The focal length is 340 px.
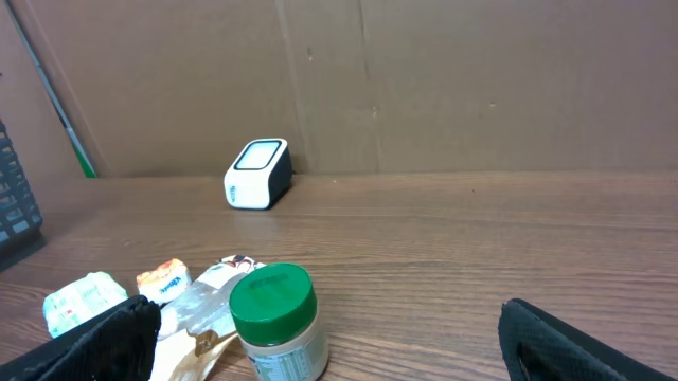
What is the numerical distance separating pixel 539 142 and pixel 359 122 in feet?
0.97

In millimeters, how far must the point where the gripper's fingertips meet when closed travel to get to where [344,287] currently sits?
294

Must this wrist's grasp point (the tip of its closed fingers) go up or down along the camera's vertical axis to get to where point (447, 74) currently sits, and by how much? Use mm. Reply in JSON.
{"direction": "up", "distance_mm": 215}

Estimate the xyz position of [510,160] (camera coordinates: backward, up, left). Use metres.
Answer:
(-0.565, 0.047, -0.288)

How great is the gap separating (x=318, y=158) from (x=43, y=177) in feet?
2.51

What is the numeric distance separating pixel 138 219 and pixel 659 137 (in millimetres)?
848

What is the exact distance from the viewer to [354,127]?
632 millimetres

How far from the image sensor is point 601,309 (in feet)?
0.98

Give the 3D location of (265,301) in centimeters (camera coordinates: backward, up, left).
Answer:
(-25.8, -8.4, 5.3)

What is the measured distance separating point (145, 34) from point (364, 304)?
695 mm

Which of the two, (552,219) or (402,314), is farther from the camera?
(552,219)

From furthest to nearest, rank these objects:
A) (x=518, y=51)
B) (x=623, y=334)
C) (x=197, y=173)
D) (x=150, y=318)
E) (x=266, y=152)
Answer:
1. (x=197, y=173)
2. (x=266, y=152)
3. (x=518, y=51)
4. (x=623, y=334)
5. (x=150, y=318)

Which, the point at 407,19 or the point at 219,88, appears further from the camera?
the point at 219,88

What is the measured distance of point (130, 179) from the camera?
0.86 metres

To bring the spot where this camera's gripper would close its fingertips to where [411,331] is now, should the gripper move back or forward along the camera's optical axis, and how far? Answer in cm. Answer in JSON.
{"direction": "forward", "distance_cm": 21.8}

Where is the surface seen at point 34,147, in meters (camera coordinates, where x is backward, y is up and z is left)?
(-0.879, 0.107, 0.779)

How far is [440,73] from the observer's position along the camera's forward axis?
54.2 cm

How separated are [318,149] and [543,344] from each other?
24.26 inches

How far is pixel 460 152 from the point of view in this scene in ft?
1.93

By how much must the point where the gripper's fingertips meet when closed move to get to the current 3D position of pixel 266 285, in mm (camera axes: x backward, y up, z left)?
(-179, -42, 55)

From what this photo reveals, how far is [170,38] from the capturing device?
26.82 inches

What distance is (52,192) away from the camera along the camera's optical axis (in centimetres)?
87.4

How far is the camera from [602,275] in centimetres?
33.5

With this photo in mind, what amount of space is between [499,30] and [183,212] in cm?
59.8

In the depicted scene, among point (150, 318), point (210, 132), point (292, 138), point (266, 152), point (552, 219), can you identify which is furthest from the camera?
point (210, 132)

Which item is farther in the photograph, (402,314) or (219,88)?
(219,88)

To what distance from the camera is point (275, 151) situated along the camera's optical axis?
606 millimetres
